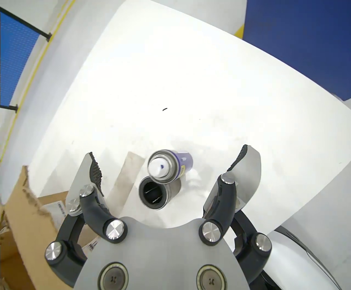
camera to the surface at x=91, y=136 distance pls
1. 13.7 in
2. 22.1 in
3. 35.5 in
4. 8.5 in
1
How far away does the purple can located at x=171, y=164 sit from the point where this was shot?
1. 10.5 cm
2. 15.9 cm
2
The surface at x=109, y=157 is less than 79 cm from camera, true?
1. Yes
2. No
1
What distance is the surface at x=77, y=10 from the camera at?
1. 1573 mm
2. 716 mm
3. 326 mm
1
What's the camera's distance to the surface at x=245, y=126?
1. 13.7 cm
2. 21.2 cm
2
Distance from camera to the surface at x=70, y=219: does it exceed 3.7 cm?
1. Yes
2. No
1
